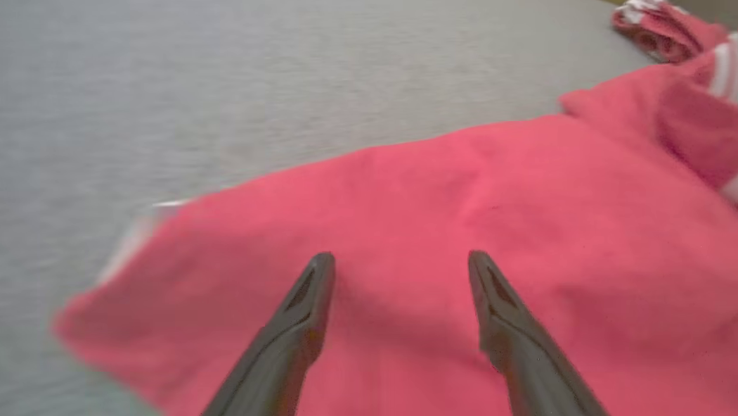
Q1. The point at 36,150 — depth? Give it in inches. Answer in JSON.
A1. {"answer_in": 5.5}

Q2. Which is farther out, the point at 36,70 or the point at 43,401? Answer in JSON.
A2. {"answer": "point at 36,70"}

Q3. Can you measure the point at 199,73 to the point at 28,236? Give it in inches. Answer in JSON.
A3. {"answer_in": 3.9}

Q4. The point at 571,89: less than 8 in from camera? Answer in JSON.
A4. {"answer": false}

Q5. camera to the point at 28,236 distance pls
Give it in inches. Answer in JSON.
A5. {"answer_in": 4.8}

